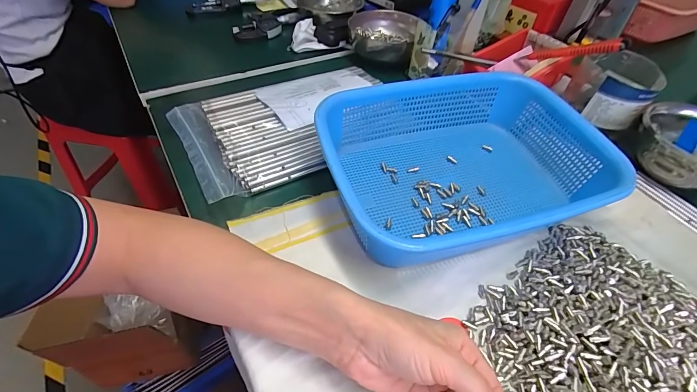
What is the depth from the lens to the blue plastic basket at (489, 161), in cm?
36.0
